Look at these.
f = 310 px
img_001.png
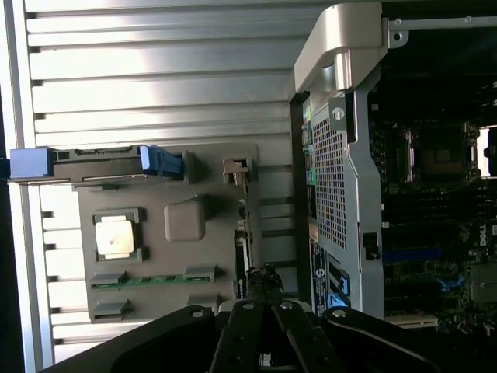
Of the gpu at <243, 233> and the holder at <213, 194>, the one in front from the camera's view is the gpu.
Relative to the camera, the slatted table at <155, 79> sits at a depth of 0.371 meters.
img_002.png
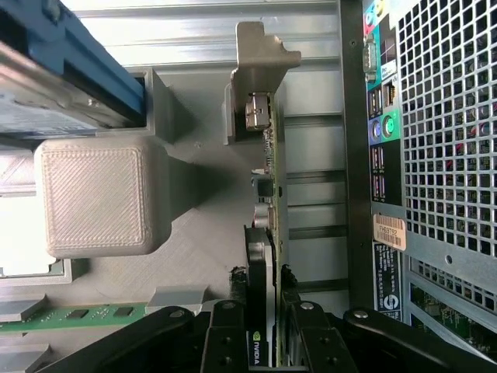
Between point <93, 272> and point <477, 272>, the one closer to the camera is point <477, 272>.
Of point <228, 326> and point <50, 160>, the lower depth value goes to point <50, 160>.
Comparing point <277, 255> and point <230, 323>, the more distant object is point <277, 255>.
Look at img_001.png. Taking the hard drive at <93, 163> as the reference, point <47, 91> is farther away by 0.152 meters.
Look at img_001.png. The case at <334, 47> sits 0.211 meters from the camera.
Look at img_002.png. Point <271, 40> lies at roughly 0.115 meters from the camera.
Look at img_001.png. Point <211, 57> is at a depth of 0.371 meters.
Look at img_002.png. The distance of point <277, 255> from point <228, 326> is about 0.051 meters.
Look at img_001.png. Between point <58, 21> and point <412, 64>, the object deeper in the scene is point <58, 21>.
